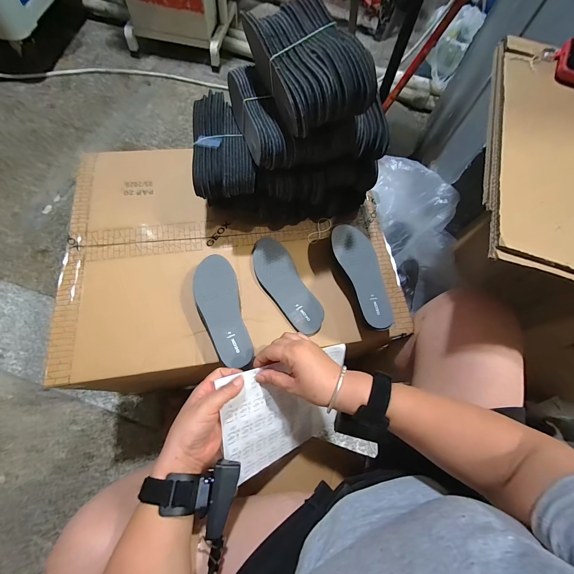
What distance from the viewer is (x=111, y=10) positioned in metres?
1.309

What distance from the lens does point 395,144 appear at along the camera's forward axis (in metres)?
1.179

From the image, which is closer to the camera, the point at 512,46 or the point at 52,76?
the point at 512,46

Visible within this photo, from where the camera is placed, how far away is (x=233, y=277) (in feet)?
1.534

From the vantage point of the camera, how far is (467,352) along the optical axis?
1.237 feet

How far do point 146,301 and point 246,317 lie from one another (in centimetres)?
17.7

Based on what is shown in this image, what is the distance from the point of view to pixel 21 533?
604mm

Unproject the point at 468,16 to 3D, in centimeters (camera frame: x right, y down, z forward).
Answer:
(81.6, -121.8, 125.2)

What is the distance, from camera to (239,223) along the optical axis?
21.38 inches

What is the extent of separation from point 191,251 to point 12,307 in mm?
660

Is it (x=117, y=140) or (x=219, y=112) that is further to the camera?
(x=117, y=140)

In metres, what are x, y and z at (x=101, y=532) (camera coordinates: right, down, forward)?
(-0.189, 0.251, 0.284)

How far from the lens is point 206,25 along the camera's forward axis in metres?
1.156

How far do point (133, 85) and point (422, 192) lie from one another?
1282 millimetres

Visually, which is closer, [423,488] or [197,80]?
[423,488]

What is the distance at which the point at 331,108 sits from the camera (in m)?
0.334

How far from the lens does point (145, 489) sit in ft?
0.943

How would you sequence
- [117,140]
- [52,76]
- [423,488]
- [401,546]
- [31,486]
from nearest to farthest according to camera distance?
[401,546] < [423,488] < [31,486] < [117,140] < [52,76]

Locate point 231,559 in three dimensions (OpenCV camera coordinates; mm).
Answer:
(-63, 309, 315)

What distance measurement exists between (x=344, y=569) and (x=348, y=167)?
0.480 metres

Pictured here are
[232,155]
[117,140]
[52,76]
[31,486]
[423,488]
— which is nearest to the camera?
[423,488]

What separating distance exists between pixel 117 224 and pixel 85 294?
0.475 ft

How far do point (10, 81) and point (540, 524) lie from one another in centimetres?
197.8
